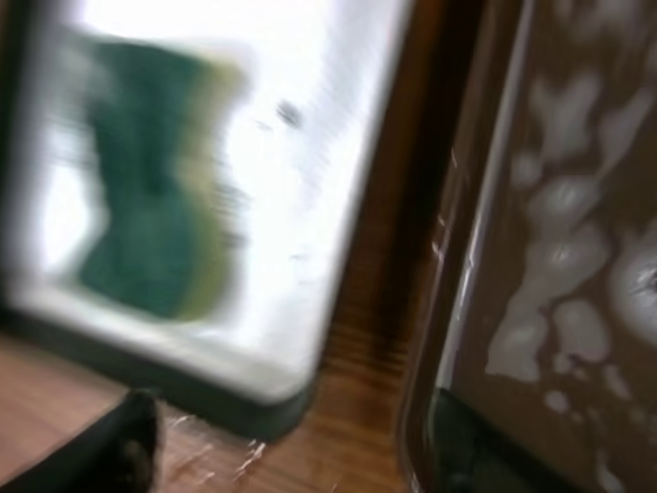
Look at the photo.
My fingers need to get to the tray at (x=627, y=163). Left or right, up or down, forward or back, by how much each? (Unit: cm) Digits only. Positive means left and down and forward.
-11.8, -3.2, 8.4
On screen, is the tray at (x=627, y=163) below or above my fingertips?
above
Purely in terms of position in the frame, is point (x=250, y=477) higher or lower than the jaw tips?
lower
